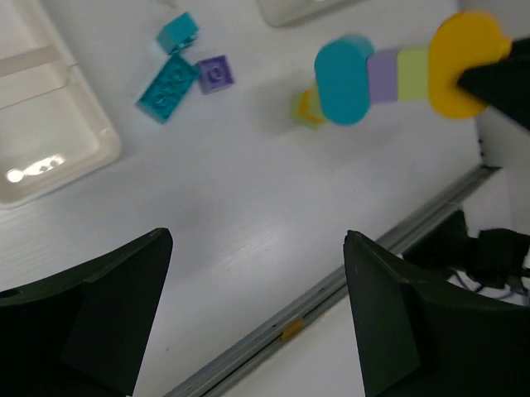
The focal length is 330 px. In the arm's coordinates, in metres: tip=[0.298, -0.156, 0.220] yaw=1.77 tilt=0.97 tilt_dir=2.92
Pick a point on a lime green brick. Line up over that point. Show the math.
Lime green brick: at (412, 59)
Going straight down, the gripper lands at: (153, 211)
Error right in the image ≈ 0.119 m
Error up in the image ≈ 0.109 m
Image right, in the arm's axes = (cos(yaw), sin(yaw)) = (cos(1.77), sin(1.77)) = (-0.198, 0.980)
Image up, in the arm's axes = (-sin(yaw), cos(yaw)) = (-0.980, -0.198)
Move = error right × image right + error up × image up = 0.119 × (-0.198, 0.980) + 0.109 × (-0.980, -0.198) = (-0.130, 0.095) m
Goal = tip + move = (0.298, -0.156) + (-0.130, 0.095) = (0.168, -0.061) m
Distance to move = √((-0.130)² + 0.095²) = 0.161 m
Already lined up (within 0.02 m)? 0.161 ≥ 0.02, so no
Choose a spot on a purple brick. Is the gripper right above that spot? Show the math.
Purple brick: at (382, 62)
Going straight down, the gripper lands at: (153, 211)
Error right in the image ≈ 0.110 m
Error up in the image ≈ 0.111 m
Image right, in the arm's axes = (cos(yaw), sin(yaw)) = (cos(1.77), sin(1.77)) = (-0.198, 0.980)
Image up, in the arm's axes = (-sin(yaw), cos(yaw)) = (-0.980, -0.198)
Move = error right × image right + error up × image up = 0.110 × (-0.198, 0.980) + 0.111 × (-0.980, -0.198) = (-0.131, 0.086) m
Goal = tip + move = (0.298, -0.156) + (-0.131, 0.086) = (0.167, -0.070) m
Distance to move = √((-0.131)² + 0.086²) = 0.157 m
Lined up (within 0.02 m)? 0.157 ≥ 0.02, so no
